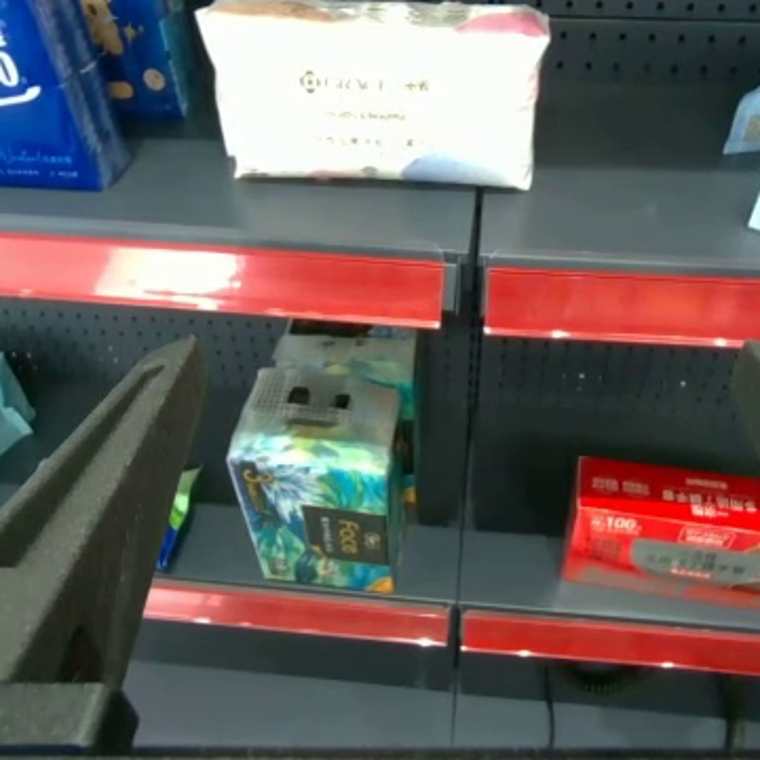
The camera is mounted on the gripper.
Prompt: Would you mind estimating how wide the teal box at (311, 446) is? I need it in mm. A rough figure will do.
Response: 134

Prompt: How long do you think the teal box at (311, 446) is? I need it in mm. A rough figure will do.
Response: 204

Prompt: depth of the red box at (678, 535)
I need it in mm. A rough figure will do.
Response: 630

